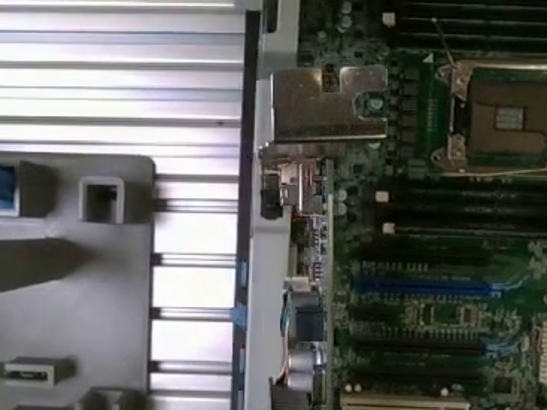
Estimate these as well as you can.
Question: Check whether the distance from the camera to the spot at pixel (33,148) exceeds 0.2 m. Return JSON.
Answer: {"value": true}

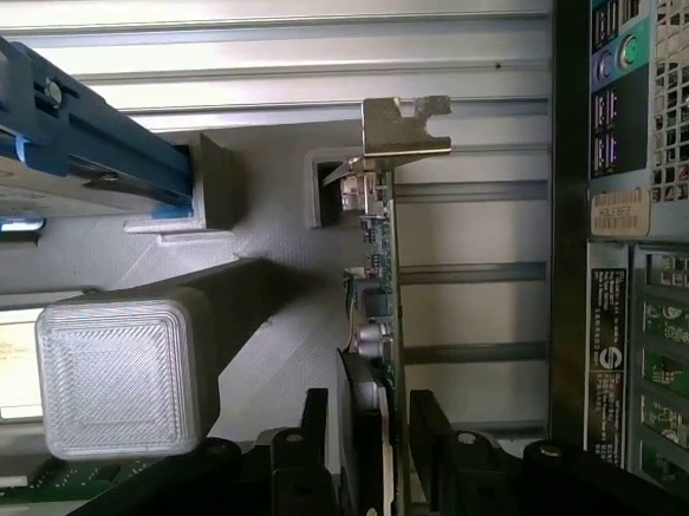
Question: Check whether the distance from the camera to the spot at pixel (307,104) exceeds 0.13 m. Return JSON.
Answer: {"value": true}

